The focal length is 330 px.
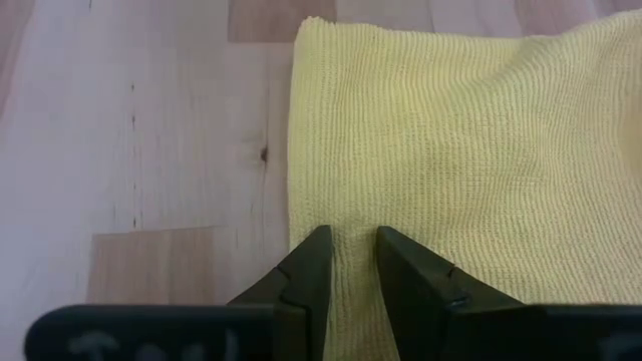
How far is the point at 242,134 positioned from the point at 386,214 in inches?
2.27

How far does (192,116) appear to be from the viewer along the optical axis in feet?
0.38

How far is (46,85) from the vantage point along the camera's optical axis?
0.370 ft

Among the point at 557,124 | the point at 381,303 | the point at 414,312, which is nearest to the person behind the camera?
the point at 414,312

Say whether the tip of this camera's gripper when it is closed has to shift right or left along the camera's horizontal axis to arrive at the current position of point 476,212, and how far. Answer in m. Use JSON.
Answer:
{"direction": "right", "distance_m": 0.043}

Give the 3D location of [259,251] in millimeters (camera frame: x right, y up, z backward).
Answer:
(-20, -22, -106)

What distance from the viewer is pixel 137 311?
0.116 feet

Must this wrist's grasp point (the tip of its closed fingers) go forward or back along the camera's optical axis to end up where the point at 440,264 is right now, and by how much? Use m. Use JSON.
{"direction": "back", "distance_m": 0.034}

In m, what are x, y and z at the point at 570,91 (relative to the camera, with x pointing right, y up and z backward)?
(0.098, 0.035, -0.126)

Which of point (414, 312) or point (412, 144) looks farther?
point (412, 144)

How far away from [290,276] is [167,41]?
10.5 cm

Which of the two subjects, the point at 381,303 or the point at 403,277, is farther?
the point at 381,303

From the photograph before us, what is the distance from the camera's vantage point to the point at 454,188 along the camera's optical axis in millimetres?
111

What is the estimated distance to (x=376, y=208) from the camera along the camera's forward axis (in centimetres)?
10.9

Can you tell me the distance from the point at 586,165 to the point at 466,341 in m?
0.11

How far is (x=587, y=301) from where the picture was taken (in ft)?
0.35

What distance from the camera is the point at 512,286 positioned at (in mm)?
105

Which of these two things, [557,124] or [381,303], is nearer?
[381,303]

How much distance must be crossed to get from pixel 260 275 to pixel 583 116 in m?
0.14

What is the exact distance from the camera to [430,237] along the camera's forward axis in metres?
0.11

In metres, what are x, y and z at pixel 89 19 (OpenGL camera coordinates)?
(-0.087, 0.061, -0.121)

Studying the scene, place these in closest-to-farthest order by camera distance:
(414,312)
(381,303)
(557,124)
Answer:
1. (414,312)
2. (381,303)
3. (557,124)

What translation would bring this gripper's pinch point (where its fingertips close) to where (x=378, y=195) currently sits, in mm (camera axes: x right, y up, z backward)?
(9, 14, -1)

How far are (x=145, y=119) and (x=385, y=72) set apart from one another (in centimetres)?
8.9

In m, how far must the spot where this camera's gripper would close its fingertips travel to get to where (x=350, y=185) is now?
0.02

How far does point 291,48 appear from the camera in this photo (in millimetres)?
128
